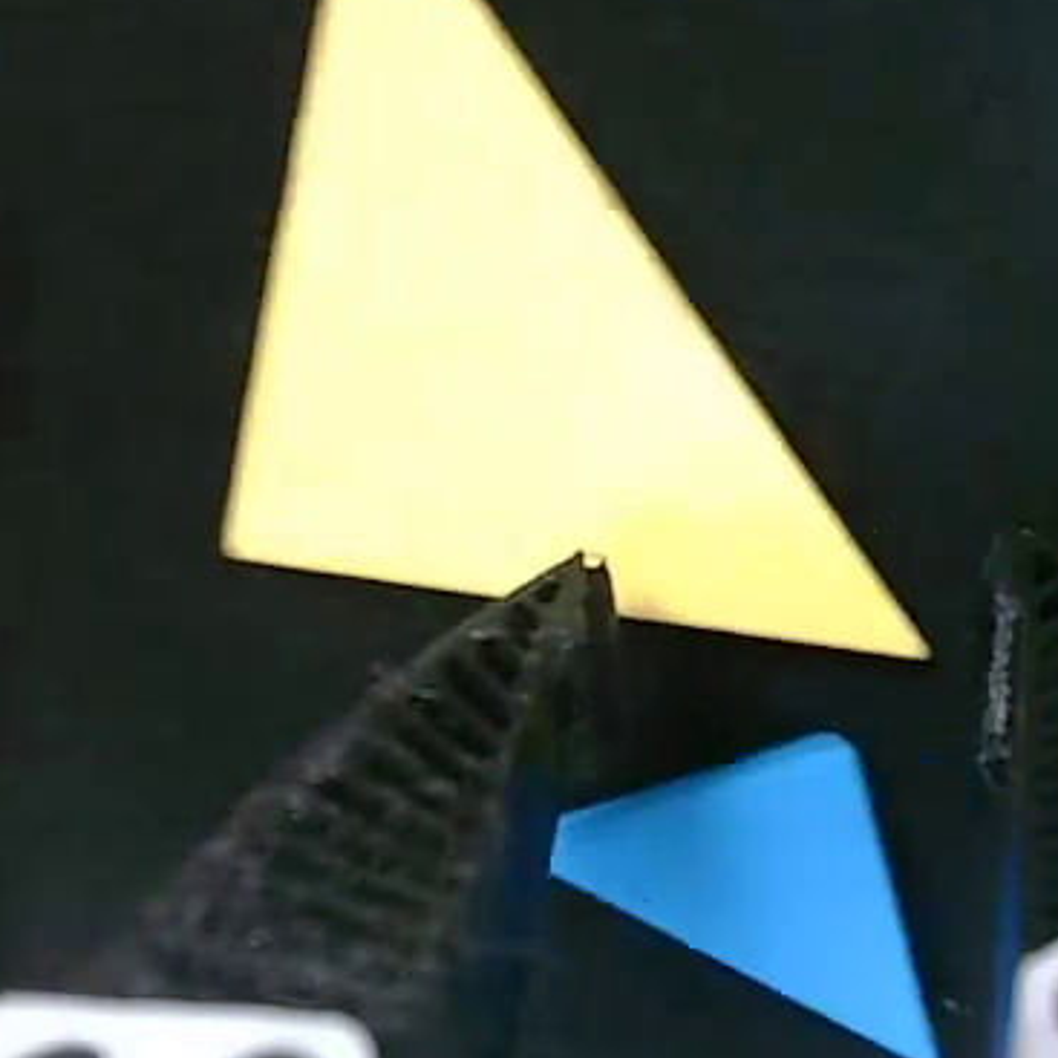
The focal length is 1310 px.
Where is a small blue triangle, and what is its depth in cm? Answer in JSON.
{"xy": [750, 860], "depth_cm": 13.3}
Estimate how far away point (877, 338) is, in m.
0.140
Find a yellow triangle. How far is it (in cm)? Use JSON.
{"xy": [488, 390], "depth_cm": 13.7}
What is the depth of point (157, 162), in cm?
13.5
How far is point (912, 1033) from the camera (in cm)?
13.4
